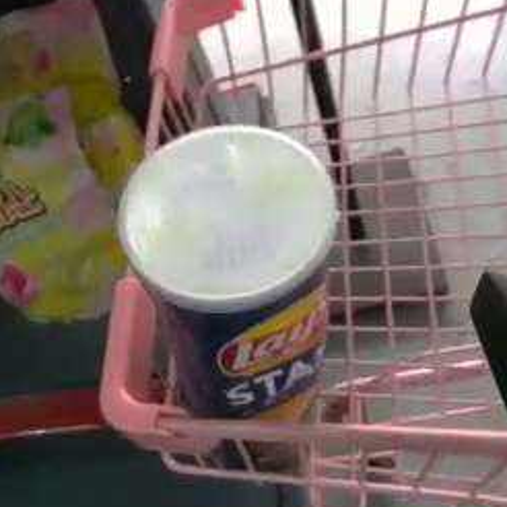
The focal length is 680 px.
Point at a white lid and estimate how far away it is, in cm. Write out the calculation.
Location: (227, 205)
Edge pixels: (120, 218), (336, 218)
Size in pixels = 336 - 120 = 216 px
Actual size: about 6.5 cm
Distance from the camera = focal length * actual size / size in pixels = 680 * 6.5 / 216 = 20.5 cm
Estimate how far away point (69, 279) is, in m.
0.562
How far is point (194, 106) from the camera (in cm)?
46.9
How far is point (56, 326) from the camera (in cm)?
61.5
